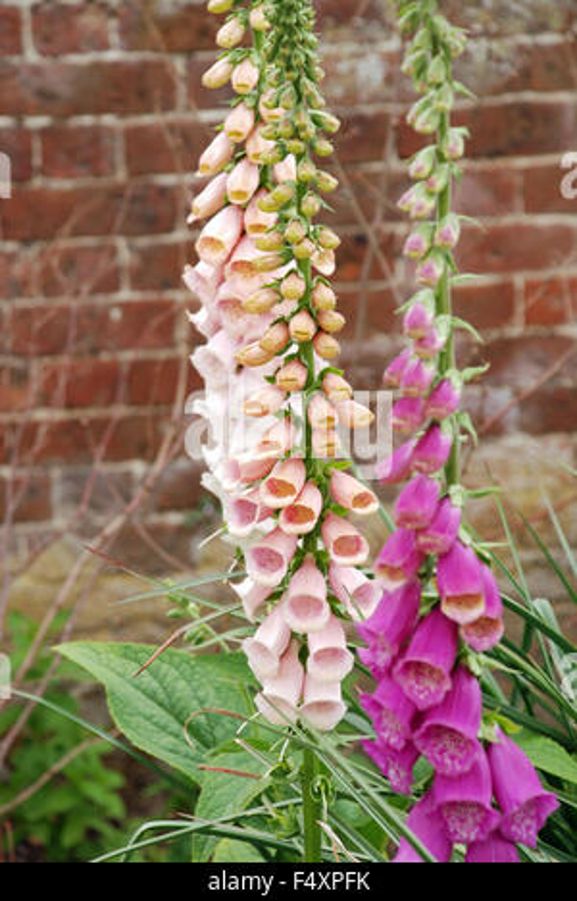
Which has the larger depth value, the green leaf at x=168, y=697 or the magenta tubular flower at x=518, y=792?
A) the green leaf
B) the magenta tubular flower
A) the green leaf
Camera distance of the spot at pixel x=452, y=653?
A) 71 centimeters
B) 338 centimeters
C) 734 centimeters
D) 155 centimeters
A) 71 centimeters
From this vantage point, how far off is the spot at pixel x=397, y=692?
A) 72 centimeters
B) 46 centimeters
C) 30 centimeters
A) 72 centimeters
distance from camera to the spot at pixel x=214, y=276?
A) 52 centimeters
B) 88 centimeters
B) 88 centimeters
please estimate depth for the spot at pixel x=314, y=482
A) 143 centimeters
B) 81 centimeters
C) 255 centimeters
B) 81 centimeters
